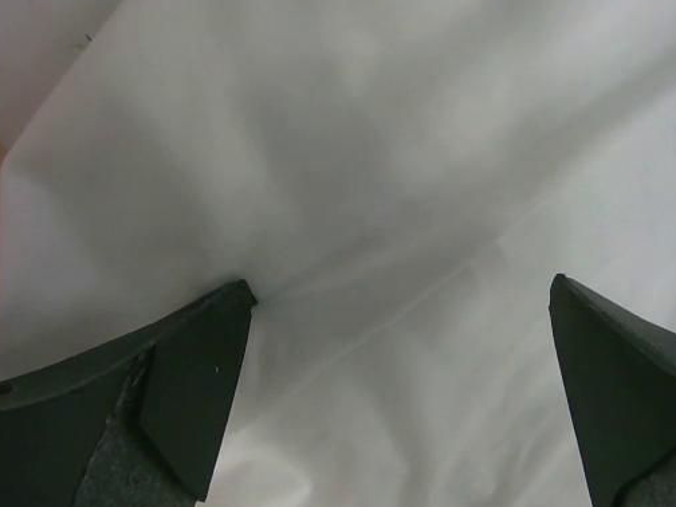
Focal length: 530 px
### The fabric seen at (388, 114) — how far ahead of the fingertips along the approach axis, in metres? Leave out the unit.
0.036

